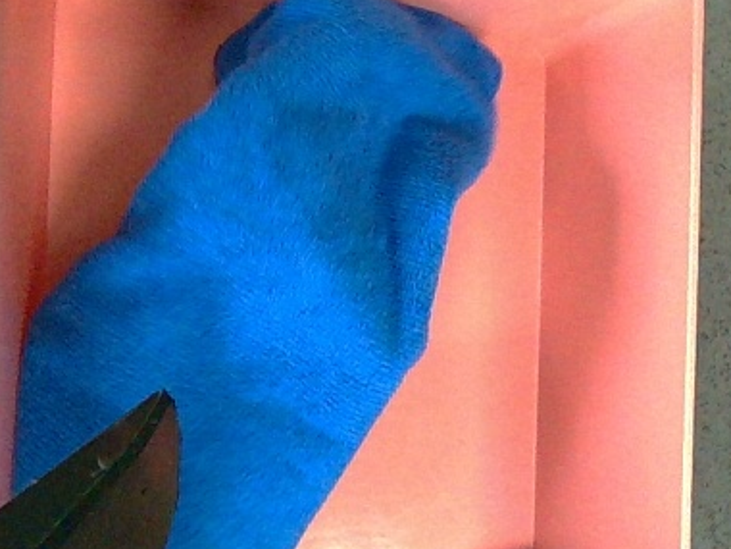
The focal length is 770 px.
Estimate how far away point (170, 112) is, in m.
0.319
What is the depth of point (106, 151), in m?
0.310
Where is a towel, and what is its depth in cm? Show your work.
Position in the image: (289, 297)
Opposite edges: (106, 243), (377, 416)
Apparent span = √((377 - 106)² + (416 - 243)²) = 322 px
True span ≈ 11.1 cm
Depth = focal length · true span / apparent span = 770 · 11.1 / 322 = 26.5 cm
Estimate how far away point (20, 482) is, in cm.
24.5
